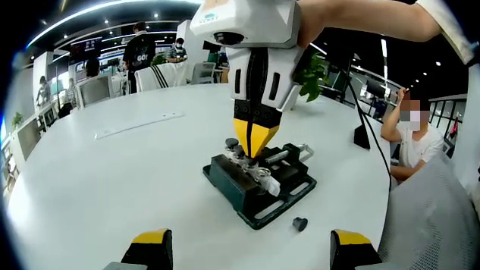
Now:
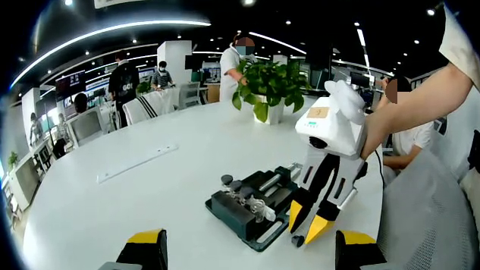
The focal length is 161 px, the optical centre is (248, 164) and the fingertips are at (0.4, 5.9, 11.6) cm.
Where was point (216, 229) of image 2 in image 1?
[211, 197]
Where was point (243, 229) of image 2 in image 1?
[242, 199]
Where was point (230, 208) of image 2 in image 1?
[231, 174]
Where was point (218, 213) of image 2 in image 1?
[216, 180]
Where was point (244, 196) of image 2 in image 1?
[248, 162]
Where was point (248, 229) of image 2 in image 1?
[247, 200]
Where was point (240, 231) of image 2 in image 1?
[237, 202]
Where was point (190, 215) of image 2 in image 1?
[186, 179]
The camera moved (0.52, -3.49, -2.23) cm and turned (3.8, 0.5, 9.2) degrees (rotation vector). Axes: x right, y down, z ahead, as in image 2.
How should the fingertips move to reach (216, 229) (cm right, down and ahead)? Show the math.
Same point in image 1: (211, 197)
Lens distortion: too large to triangulate
Depth by eye ≈ 23.6 cm
Right of the camera ≈ -5.0 cm
Down from the camera ≈ 10.3 cm
From the fingertips = (right, down, depth) - fingertips = (-5.0, 10.3, 23.6) - (0.4, 5.9, 11.6) = (-5.4, 4.4, 12.0) cm
Is that point where the fingertips would close? no
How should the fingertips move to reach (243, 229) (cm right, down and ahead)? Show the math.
Same point in image 1: (242, 199)
Lens distortion: too large to triangulate
Depth by eye ≈ 20.5 cm
Right of the camera ≈ -0.6 cm
Down from the camera ≈ 8.8 cm
From the fingertips = (right, down, depth) - fingertips = (-0.6, 8.8, 20.5) - (0.4, 5.9, 11.6) = (-1.0, 2.9, 8.9) cm
Is that point where the fingertips would close? no
